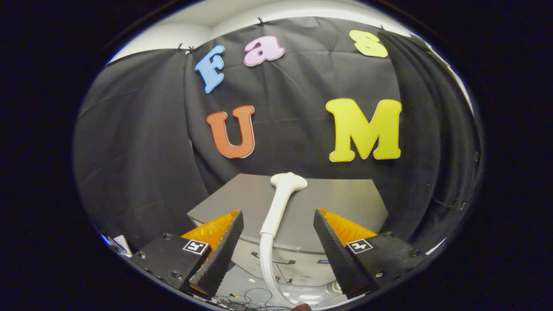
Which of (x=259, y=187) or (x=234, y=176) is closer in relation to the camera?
(x=259, y=187)

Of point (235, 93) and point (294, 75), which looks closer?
point (294, 75)

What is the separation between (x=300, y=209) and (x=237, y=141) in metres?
0.531

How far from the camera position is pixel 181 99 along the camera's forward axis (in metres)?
0.600

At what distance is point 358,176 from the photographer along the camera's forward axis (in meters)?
0.563

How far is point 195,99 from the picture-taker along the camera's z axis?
0.624m

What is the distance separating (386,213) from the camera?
0.750ft

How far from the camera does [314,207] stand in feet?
0.999

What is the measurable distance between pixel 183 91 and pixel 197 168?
0.570 metres

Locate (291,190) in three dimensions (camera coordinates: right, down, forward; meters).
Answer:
(0.029, 0.097, 0.352)

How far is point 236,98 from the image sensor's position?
613mm

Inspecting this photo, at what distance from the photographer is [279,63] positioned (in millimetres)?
506

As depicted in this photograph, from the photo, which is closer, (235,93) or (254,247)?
(254,247)

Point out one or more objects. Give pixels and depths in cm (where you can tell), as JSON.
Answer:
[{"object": "grey cabinet", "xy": [345, 203], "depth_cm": 30.4}, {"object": "hose", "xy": [268, 263]}]

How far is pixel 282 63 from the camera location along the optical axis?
1.651ft

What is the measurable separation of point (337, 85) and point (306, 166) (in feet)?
1.467

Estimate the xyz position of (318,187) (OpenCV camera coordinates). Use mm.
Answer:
(113, 102, 398)

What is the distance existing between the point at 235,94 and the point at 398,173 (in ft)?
3.043
